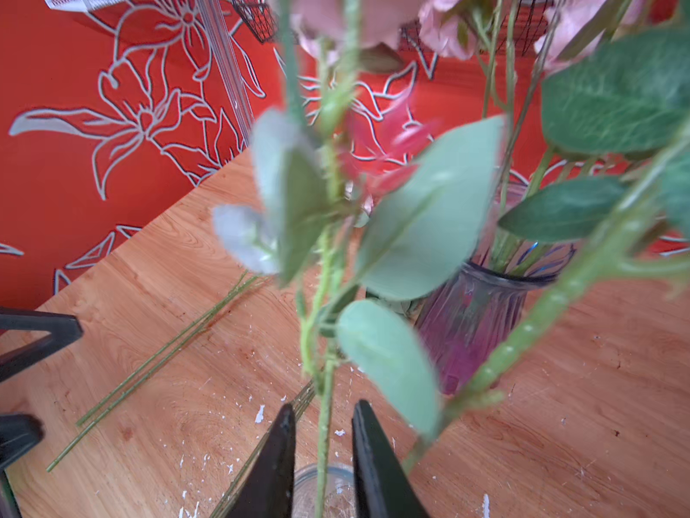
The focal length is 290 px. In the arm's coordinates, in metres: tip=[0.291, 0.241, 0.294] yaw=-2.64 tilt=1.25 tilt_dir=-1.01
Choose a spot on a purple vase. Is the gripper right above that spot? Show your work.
Purple vase: at (472, 323)
Going straight down, the gripper lands at: (368, 508)
Offset right in the image ≈ 0.112 m
Offset up in the image ≈ 0.107 m
Image right, in the arm's axes = (cos(yaw), sin(yaw)) = (cos(-2.64), sin(-2.64)) = (-0.877, -0.481)
Image up, in the arm's axes = (-sin(yaw), cos(yaw)) = (0.481, -0.877)
Move = offset right * image right + offset up * image up = 0.112 * (-0.877, -0.481) + 0.107 * (0.481, -0.877) = (-0.047, -0.148) m
Target = tip + move = (0.291, 0.241) + (-0.047, -0.148) = (0.244, 0.093) m
Distance to move = sqrt((-0.047)^2 + (-0.148)^2) = 0.155 m
Lined up (within 0.02 m)? 0.155 >= 0.02, so no
